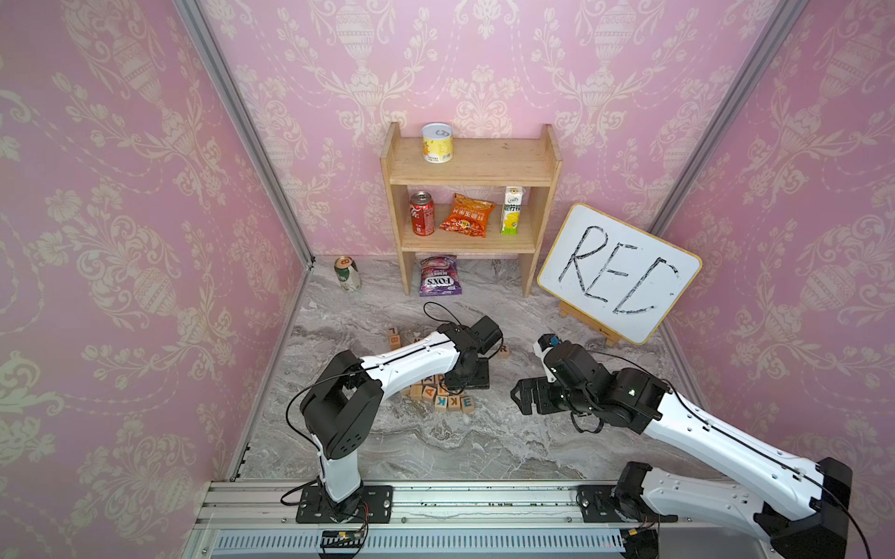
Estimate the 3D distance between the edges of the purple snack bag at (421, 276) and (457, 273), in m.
0.123
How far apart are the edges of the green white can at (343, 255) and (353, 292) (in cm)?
12.1
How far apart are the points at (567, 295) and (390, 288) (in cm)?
55.9
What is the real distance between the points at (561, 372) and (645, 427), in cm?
13.5
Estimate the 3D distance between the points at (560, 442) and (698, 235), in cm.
69.8
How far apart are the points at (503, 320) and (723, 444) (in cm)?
66.1
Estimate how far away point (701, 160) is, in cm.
93.8
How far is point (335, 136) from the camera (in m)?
0.928
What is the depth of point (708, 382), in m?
0.943
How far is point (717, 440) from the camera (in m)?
0.447
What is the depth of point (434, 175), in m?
0.811
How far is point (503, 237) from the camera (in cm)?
98.7
